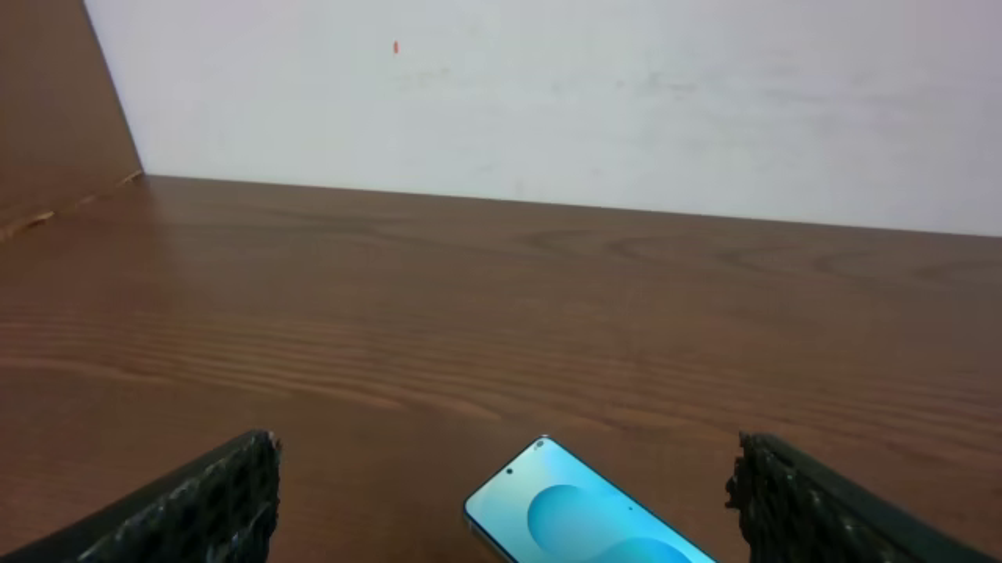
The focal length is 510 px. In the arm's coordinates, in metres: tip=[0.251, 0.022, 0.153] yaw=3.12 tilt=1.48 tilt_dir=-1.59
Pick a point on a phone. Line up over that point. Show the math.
Phone: pixel (548, 510)
Going straight down, the gripper lands: below the picture
Offset right in the picture ≈ 0.029 m
Offset up in the picture ≈ 0.098 m
Picture right, in the arm's axes = (cos(yaw), sin(yaw)) = (cos(3.12), sin(3.12)) = (-1.000, 0.022)
Picture up, in the arm's axes = (-sin(yaw), cos(yaw)) = (-0.022, -1.000)
Move = offset right · picture right + offset up · picture up = 0.029 · (-1.000, 0.022) + 0.098 · (-0.022, -1.000) = (-0.031, -0.097) m
New position = tip + move = (0.251, 0.022) + (-0.031, -0.097) = (0.220, -0.075) m
Length of the move = √((-0.031)² + (-0.097)²) = 0.102 m
Lined up before the move (within 0.02 m)? 0.102 ≥ 0.02, so no
